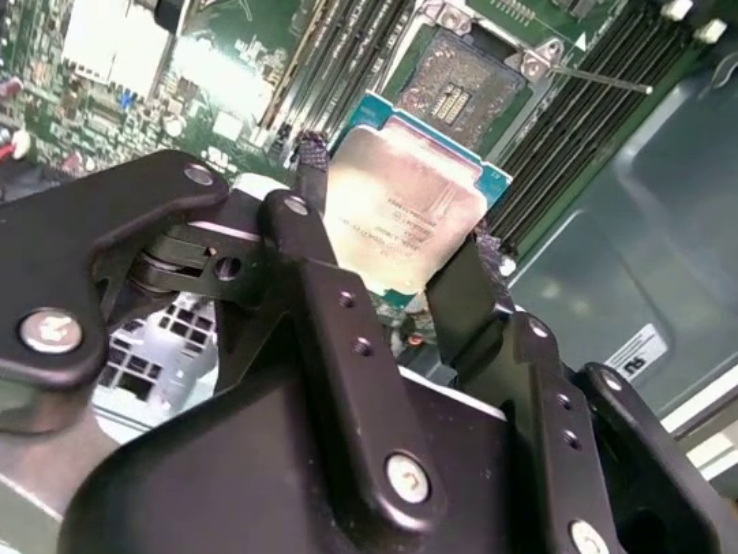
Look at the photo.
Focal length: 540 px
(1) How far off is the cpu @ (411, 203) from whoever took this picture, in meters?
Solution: The depth is 0.142 meters.
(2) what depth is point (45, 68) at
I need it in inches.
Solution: Approximately 10.4 inches.
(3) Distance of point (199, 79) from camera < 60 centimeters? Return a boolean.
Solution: true
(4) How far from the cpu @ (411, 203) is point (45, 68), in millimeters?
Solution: Close to 232 millimeters.
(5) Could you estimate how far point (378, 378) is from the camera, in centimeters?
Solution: I'd estimate 7.5 centimeters.
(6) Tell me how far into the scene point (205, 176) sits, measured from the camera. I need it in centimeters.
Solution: Its depth is about 10.2 centimeters.
